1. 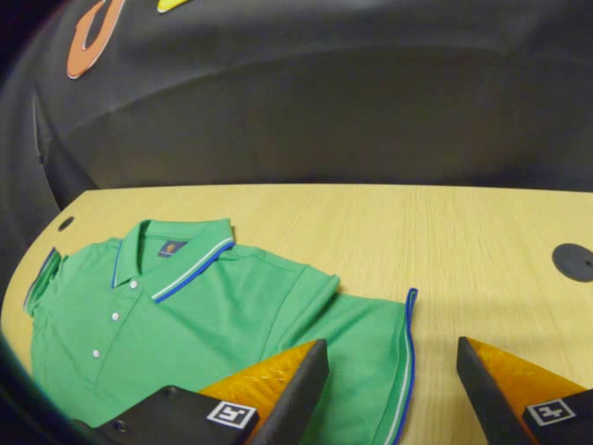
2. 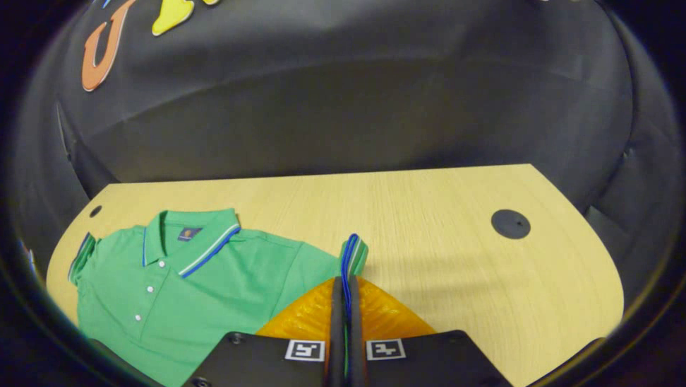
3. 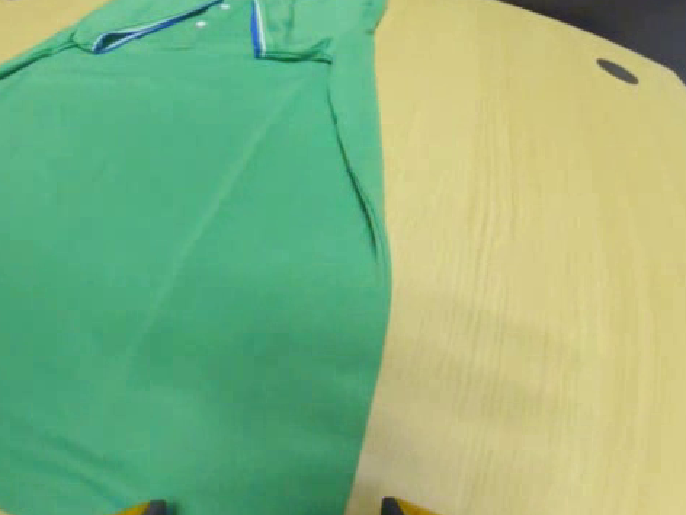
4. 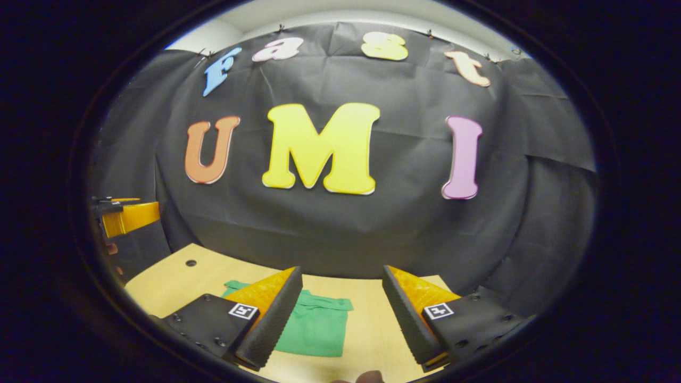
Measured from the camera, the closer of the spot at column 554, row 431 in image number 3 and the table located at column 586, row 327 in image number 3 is the spot at column 554, row 431 in image number 3.
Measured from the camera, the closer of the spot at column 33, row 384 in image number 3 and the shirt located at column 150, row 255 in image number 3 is the spot at column 33, row 384 in image number 3.
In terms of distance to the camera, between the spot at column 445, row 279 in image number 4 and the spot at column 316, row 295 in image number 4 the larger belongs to the spot at column 445, row 279 in image number 4.
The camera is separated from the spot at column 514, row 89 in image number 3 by 34.7 cm.
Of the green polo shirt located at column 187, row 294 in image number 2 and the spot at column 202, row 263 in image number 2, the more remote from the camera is the spot at column 202, row 263 in image number 2.
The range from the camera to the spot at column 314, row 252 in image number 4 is 53.4 cm.
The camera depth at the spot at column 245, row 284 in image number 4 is 42.4 cm.
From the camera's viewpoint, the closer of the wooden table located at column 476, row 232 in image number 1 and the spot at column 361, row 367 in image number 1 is the spot at column 361, row 367 in image number 1.
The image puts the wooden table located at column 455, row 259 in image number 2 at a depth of 19.4 cm.
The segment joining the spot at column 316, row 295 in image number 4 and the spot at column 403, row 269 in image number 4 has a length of 31.8 cm.
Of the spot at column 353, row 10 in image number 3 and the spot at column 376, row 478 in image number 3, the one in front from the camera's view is the spot at column 376, row 478 in image number 3.
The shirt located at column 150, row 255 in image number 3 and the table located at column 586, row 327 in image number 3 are 21.3 cm apart.
